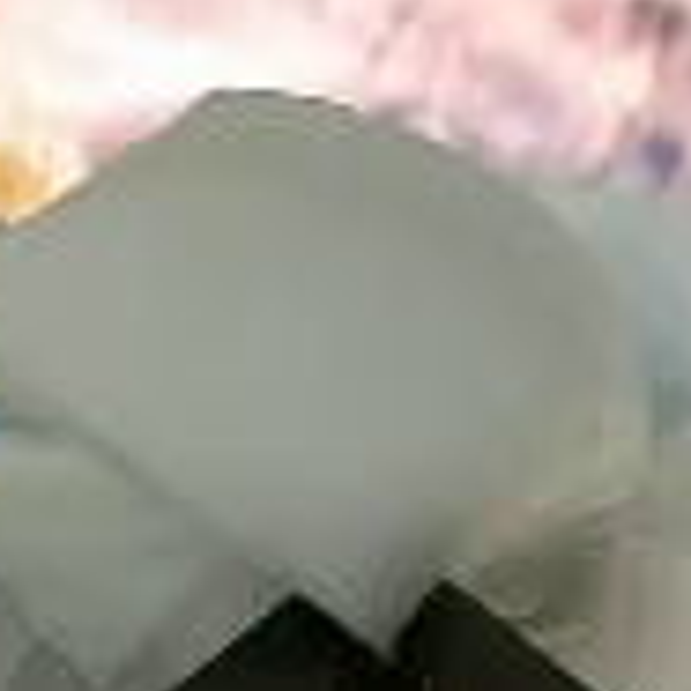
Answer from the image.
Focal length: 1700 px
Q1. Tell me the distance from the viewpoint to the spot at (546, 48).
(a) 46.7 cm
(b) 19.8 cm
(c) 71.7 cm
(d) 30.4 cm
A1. c

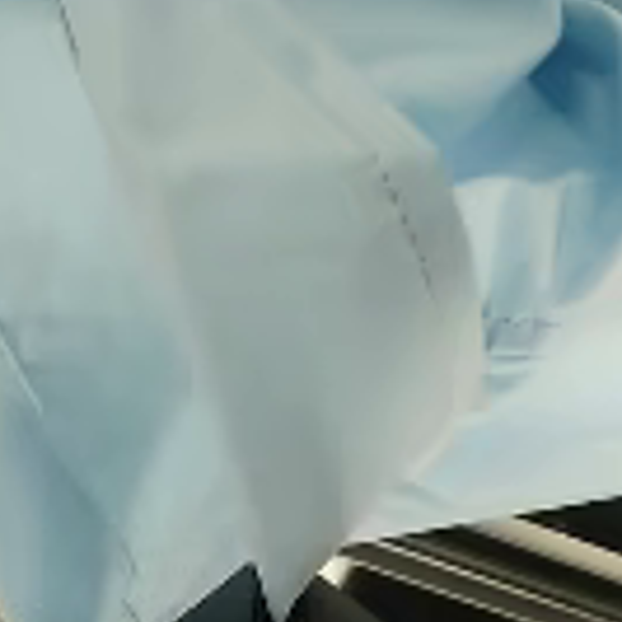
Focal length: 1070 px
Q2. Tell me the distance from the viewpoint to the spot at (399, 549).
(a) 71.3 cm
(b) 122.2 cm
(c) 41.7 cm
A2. c

